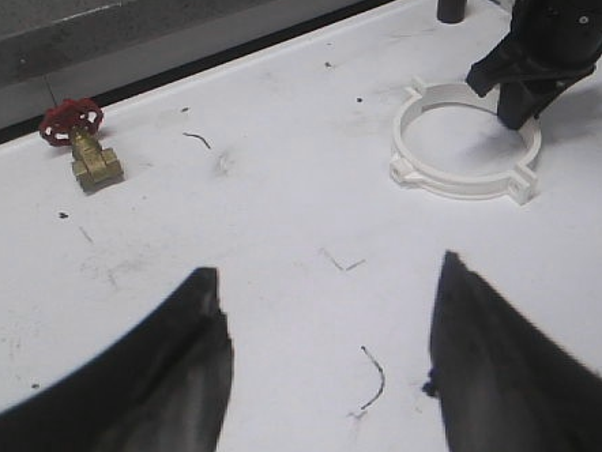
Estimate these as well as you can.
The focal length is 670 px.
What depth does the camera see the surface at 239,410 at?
41.3 cm
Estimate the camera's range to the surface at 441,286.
12.5 cm
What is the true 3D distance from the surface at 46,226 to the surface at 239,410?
21.6 cm
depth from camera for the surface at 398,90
61.0 cm
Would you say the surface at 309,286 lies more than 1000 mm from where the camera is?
No
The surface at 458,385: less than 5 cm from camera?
No
